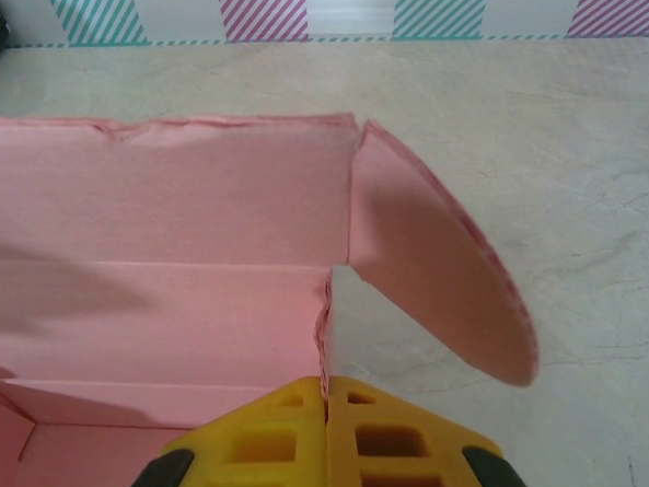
distance from camera to pixel [111, 132]? 2.7 inches.
What's the distance to pixel [523, 417] from the camera position? 7.7 inches.
is pixel [384, 93] closer than 7.3 inches to the camera
Return a boolean. False
Estimate the distance from the camera to pixel [640, 140]. 12.3 inches.
Depth to pixel [594, 466], please. 7.1 inches.
Is pixel [51, 140] located more distant from the camera compared to pixel [488, 131]? Return a boolean. False
